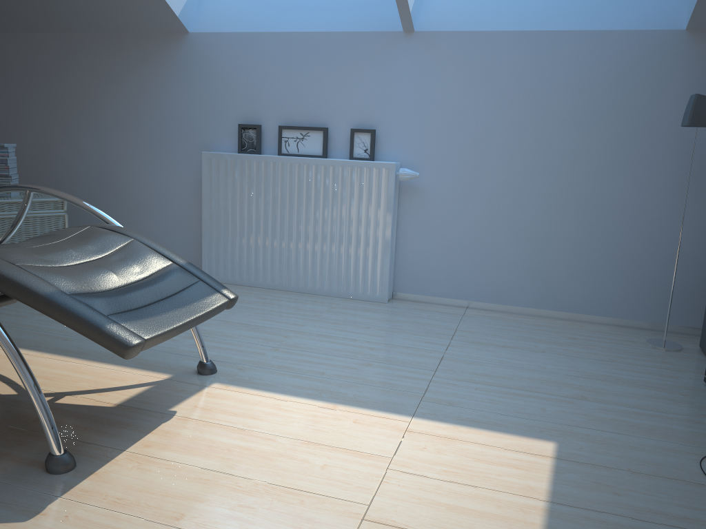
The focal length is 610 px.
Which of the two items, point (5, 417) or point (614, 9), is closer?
point (5, 417)

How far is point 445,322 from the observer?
3178 millimetres

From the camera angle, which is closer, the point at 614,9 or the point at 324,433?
the point at 324,433

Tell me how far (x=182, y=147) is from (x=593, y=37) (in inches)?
96.4

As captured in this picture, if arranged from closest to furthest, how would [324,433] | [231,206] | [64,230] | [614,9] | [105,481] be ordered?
[105,481] < [324,433] < [64,230] < [614,9] < [231,206]

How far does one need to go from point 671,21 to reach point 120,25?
10.2ft

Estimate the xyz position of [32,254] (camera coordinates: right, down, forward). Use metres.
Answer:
(-0.98, -0.03, 1.86)

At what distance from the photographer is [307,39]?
3.49 metres

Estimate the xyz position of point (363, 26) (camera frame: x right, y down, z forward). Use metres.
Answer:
(0.06, -1.33, 3.40)

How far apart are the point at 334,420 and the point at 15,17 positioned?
3.50 metres

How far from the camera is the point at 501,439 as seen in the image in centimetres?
193

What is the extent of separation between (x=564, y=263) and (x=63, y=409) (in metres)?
2.50

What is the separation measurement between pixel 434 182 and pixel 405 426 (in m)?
1.77

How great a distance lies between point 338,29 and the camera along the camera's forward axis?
3.44m

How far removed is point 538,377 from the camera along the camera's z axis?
247 cm

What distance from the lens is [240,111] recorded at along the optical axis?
3695 mm

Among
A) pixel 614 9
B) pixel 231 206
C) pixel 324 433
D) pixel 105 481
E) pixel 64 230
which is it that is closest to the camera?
pixel 105 481

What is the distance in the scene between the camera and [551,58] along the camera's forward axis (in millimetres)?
3137

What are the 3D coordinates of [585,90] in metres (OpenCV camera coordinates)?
(1.19, -0.89, 3.12)

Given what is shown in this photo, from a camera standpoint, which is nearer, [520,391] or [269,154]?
[520,391]

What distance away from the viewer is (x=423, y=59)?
10.9ft

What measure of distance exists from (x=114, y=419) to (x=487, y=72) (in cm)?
247

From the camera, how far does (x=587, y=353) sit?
2.79 meters
